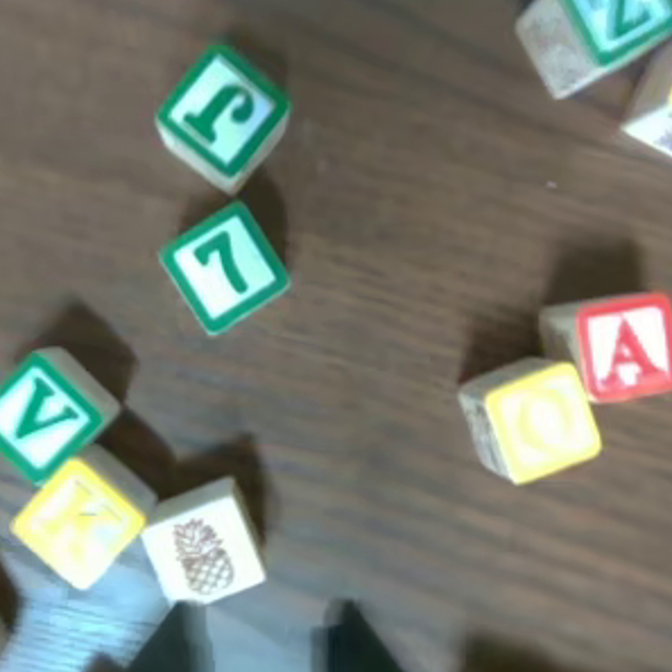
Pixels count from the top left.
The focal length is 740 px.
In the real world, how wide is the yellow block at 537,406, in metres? 0.029 m
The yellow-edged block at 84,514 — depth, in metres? 0.223 m
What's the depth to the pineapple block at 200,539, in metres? 0.224 m
